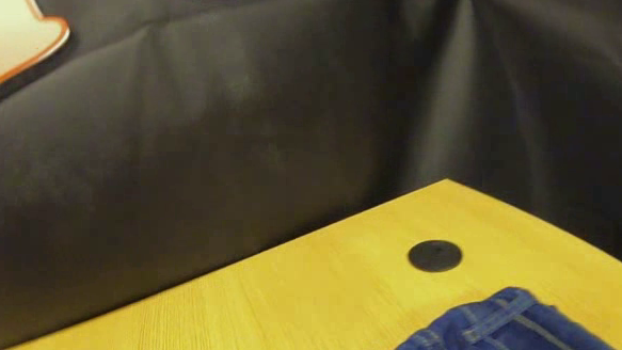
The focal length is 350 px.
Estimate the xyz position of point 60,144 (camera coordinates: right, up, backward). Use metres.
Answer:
(-0.276, 0.058, -0.313)

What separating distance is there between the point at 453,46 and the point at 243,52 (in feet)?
1.330

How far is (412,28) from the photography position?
522 mm

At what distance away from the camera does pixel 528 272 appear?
0.264m

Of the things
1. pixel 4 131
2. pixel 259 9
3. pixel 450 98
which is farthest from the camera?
pixel 450 98

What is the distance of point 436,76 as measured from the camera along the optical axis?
55.9 centimetres

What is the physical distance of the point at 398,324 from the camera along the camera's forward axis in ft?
0.802

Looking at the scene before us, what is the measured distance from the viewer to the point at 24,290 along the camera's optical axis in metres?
0.308

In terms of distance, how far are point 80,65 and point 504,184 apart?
75.6cm

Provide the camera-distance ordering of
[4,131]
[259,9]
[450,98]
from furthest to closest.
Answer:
1. [450,98]
2. [259,9]
3. [4,131]

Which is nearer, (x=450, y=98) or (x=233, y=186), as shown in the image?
(x=233, y=186)

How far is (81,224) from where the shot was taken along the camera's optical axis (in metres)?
0.339

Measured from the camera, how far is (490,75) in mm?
600

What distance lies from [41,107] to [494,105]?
2.411 feet

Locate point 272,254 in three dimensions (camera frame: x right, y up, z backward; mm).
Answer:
(-47, -111, -410)

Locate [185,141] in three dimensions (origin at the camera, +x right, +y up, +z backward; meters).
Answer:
(-0.143, 0.049, -0.381)

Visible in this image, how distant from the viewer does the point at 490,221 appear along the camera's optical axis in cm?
36.9

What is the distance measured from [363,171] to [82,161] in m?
0.377

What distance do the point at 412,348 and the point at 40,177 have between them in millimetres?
419

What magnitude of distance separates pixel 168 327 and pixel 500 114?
70.8cm

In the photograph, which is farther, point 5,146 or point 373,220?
point 373,220

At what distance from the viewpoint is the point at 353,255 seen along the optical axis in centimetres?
36.5
